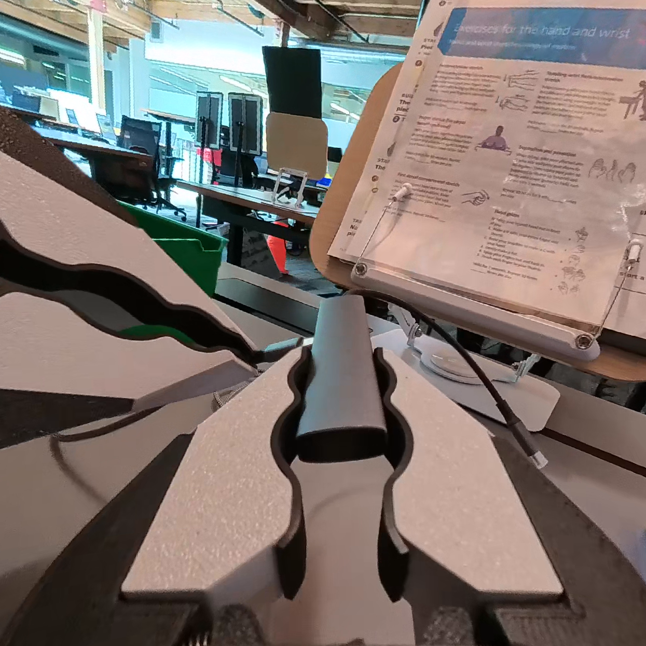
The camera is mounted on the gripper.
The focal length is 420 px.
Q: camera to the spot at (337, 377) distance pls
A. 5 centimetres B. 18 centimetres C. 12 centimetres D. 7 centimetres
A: C. 12 centimetres
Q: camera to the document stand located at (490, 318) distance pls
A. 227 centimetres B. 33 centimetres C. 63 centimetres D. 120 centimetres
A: B. 33 centimetres
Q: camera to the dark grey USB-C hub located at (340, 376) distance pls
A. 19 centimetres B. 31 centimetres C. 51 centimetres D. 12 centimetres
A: D. 12 centimetres
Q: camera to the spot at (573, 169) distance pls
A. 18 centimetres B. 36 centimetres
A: B. 36 centimetres
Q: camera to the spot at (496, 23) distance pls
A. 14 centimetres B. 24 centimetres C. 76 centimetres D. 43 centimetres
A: D. 43 centimetres
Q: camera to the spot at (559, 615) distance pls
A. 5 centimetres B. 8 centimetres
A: A. 5 centimetres
